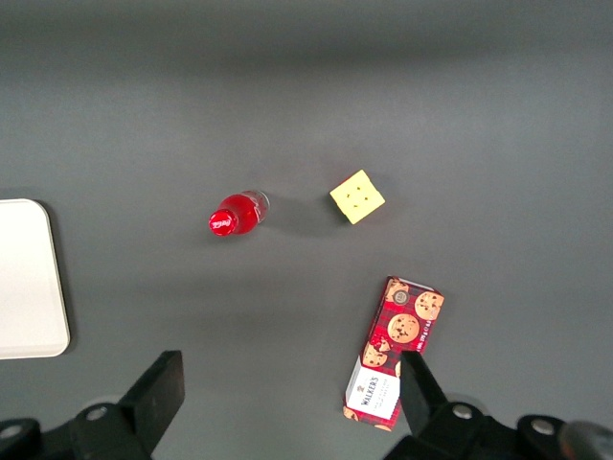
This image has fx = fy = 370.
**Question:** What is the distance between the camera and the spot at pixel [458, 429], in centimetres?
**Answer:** 8.7cm

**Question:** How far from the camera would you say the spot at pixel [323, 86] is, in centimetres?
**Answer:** 54.5cm

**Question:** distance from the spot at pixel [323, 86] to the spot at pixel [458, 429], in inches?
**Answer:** 20.8in

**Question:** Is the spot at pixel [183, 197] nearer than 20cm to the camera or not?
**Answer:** no

